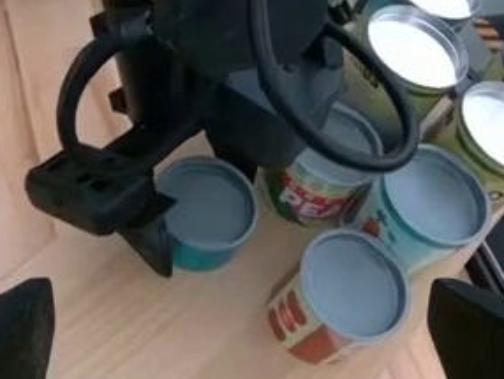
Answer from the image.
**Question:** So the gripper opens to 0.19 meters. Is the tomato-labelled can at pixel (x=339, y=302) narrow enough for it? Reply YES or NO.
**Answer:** YES

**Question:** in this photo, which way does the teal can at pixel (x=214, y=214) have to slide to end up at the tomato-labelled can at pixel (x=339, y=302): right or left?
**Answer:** Right

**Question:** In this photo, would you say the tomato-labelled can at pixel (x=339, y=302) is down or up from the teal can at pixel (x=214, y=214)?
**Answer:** Down

